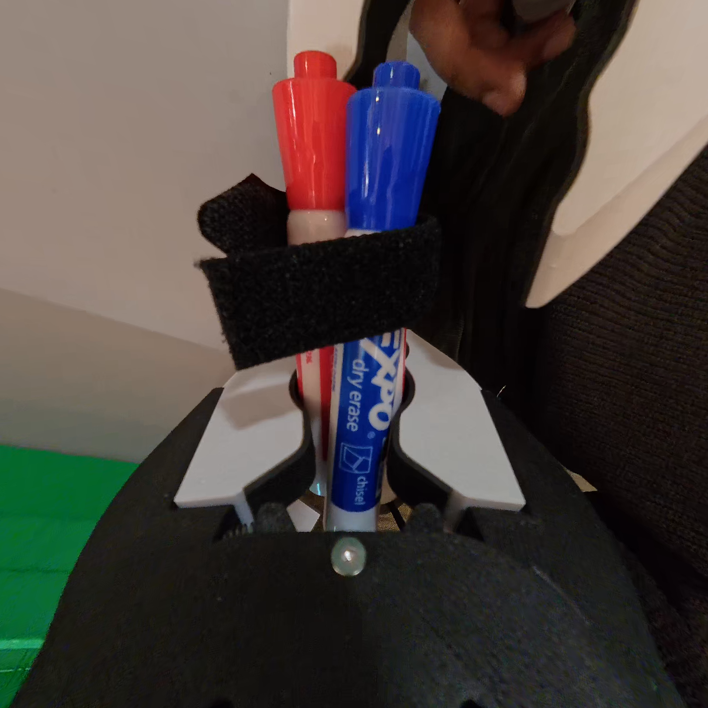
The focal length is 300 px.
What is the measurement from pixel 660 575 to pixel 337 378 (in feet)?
0.86

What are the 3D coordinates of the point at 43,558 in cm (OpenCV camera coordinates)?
(-12.2, 8.0, 11.7)

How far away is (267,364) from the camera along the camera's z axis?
0.10 metres

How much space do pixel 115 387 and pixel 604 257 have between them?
0.32 m

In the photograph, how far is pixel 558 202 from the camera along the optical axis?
6.5 centimetres

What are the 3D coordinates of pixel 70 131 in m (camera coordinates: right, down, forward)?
(-0.126, -0.099, 0.132)

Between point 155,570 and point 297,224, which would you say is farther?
point 297,224

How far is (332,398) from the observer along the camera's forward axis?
0.08 metres

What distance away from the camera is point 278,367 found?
4.00 inches

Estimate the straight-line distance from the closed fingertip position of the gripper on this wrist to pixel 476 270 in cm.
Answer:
18.3

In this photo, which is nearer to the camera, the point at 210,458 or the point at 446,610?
the point at 446,610

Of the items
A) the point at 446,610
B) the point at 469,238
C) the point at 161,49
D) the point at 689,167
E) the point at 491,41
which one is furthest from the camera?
the point at 469,238

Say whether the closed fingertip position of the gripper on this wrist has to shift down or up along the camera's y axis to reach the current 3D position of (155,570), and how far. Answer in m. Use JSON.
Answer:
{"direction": "down", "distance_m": 0.046}

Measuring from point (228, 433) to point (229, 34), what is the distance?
17.8cm

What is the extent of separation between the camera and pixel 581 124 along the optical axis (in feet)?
0.21

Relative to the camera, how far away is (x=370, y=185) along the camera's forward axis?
0.06 m

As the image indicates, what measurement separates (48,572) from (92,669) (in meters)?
0.12

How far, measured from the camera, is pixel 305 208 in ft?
0.23

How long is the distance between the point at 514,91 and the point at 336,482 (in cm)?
14.8

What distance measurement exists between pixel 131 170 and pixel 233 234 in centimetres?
13.0

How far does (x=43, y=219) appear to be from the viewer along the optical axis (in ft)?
0.46

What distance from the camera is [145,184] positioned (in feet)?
0.47

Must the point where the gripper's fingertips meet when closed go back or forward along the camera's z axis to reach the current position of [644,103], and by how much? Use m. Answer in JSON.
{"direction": "back", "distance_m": 0.089}

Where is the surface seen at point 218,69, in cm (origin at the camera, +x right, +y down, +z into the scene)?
(-6.3, -13.3, 13.8)

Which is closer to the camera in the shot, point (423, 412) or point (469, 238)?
point (423, 412)

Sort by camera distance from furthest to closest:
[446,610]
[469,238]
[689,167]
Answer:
[469,238] → [689,167] → [446,610]

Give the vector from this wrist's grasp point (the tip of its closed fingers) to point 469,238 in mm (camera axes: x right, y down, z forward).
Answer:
(106, -95, 124)
